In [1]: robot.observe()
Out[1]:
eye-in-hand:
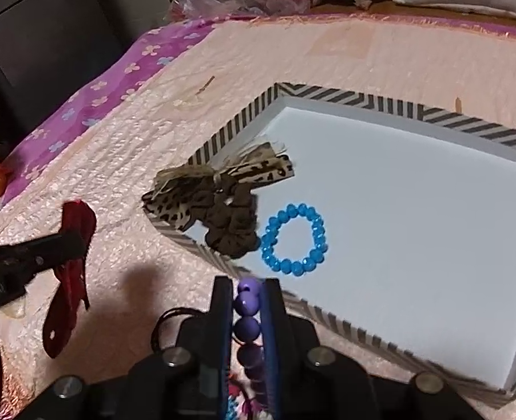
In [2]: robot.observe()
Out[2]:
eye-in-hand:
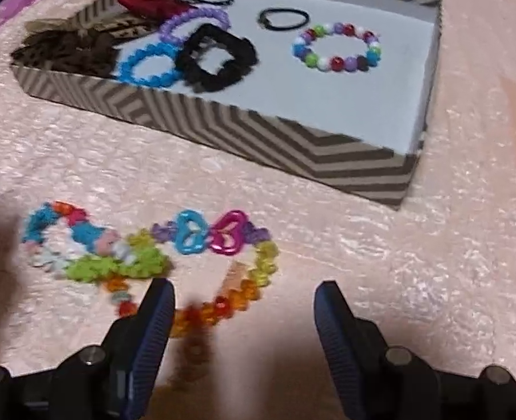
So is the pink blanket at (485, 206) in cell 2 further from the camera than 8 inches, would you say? No.
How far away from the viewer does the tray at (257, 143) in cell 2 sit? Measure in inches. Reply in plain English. Somewhere near 6.7 inches.
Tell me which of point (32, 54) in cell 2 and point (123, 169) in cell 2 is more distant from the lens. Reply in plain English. Point (32, 54) in cell 2.
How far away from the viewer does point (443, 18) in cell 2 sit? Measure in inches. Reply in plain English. That's 10.9 inches.
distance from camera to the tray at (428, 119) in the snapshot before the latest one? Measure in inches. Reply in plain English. Approximately 12.1 inches.
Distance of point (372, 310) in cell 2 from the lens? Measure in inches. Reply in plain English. It's 5.3 inches away.
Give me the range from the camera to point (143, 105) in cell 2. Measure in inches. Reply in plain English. It's 7.4 inches away.
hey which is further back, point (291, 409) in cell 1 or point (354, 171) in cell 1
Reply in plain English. Point (354, 171) in cell 1 is deeper.
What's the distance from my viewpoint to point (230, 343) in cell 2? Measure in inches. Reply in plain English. Around 5.3 inches.
